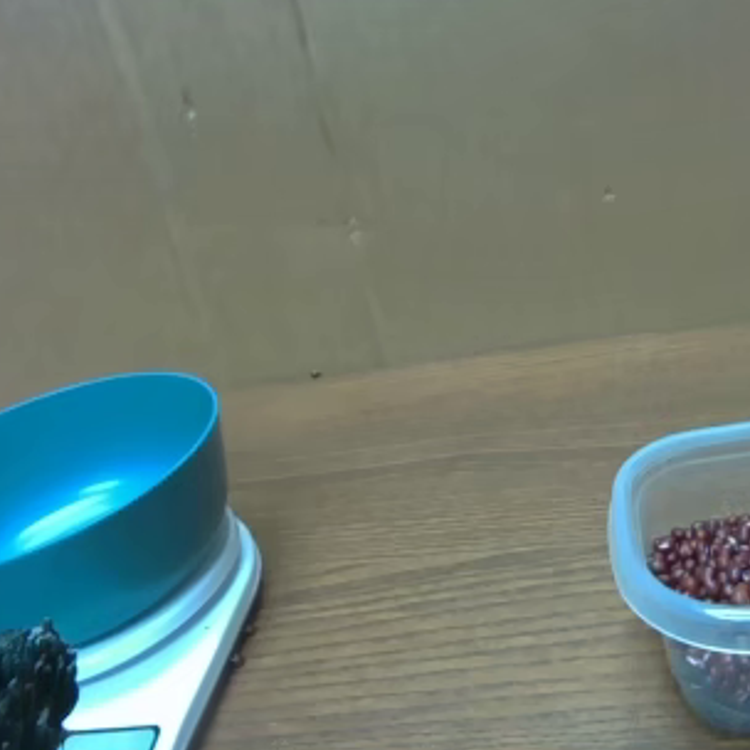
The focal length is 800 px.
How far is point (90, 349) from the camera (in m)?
0.68
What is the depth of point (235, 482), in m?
0.53
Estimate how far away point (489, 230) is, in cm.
59.4
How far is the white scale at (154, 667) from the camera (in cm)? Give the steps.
Physical size ≈ 5.8 cm
Opposite edges: (86, 644), (210, 700)
Size in the image = √((210 − 86)² + (700 − 644)²) = 136 px
Distance = focal length × physical size / size in the image = 800 × 5.8 / 136 = 34.1 cm
